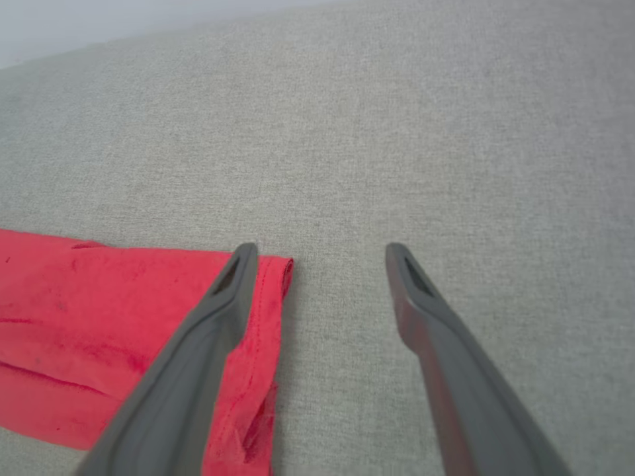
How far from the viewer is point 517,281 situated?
177 millimetres

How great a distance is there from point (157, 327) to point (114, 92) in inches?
10.77

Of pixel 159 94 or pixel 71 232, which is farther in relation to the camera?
pixel 159 94

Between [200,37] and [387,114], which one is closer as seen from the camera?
[387,114]

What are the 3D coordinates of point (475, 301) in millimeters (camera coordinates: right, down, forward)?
(87, 35, 177)

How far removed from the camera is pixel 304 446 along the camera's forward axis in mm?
172

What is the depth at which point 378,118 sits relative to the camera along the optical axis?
238 mm

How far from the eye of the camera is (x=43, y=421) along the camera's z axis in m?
0.196

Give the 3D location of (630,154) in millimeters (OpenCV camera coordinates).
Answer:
(196, -52, 192)

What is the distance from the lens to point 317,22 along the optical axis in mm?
313

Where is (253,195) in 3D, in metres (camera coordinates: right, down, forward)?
(-0.047, -0.031, 0.232)

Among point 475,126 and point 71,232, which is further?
point 71,232

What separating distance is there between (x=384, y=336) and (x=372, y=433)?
0.050 m

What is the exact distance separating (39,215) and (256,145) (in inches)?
8.07

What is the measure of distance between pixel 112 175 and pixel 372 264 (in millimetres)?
234

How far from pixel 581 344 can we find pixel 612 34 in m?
0.247

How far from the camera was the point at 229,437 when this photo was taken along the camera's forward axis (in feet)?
0.541

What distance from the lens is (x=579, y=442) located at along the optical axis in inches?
5.79

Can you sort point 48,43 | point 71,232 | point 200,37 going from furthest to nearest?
point 48,43 → point 200,37 → point 71,232

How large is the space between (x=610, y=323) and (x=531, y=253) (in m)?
0.051

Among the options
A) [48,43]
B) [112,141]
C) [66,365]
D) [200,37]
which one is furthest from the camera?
[48,43]

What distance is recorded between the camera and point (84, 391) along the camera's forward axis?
19.6 centimetres

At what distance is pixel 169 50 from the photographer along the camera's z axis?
353mm
